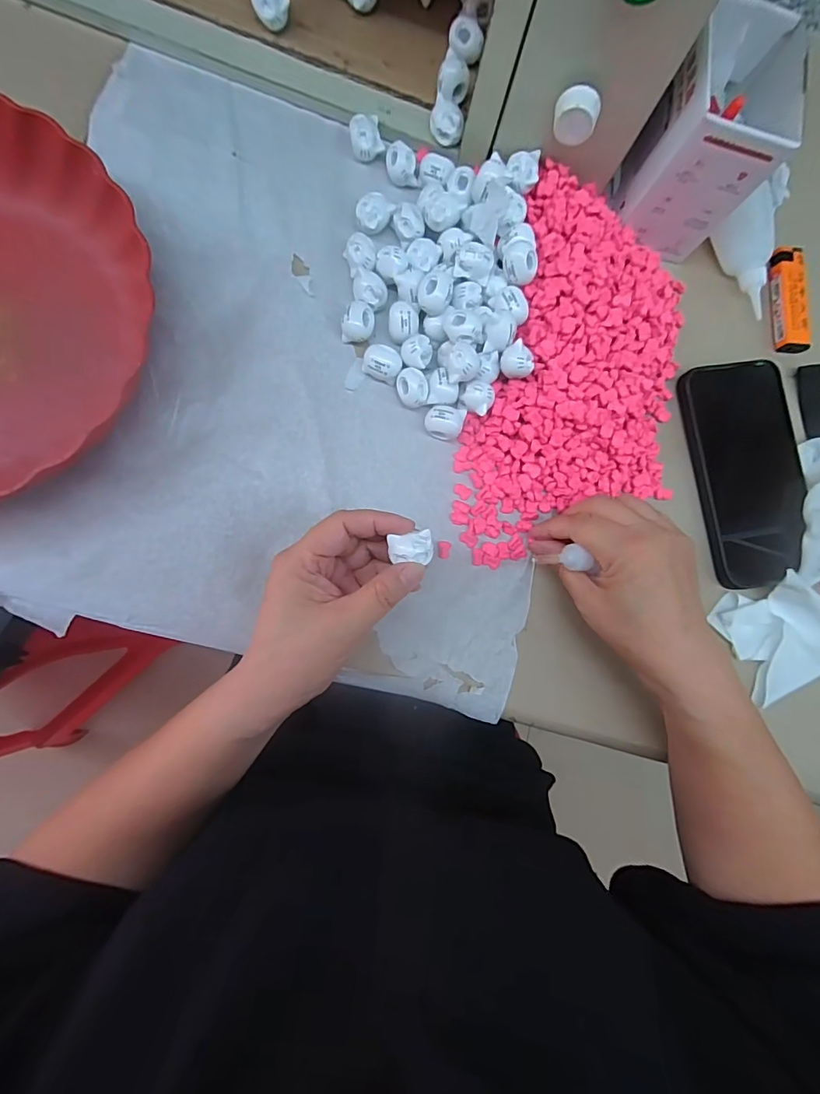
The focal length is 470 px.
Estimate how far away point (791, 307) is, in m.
0.357
